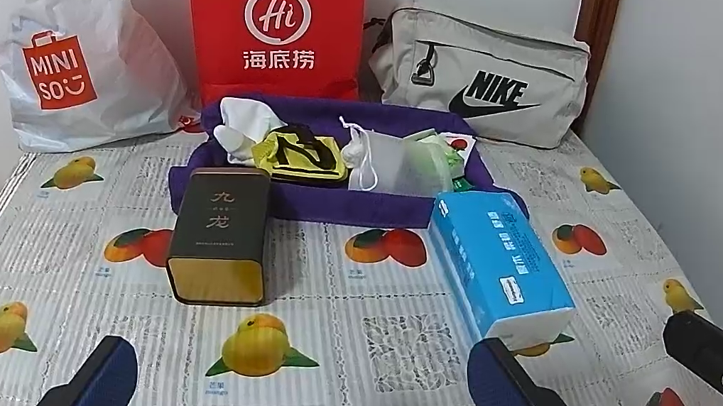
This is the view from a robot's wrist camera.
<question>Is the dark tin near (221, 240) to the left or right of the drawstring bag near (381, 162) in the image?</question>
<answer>left</answer>
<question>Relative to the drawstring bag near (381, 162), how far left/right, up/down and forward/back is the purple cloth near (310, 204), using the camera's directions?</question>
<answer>left: 78 mm / down: 48 mm / back: 21 mm</answer>
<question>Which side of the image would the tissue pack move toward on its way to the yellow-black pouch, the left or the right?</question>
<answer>left</answer>
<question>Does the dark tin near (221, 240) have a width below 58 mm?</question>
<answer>no</answer>
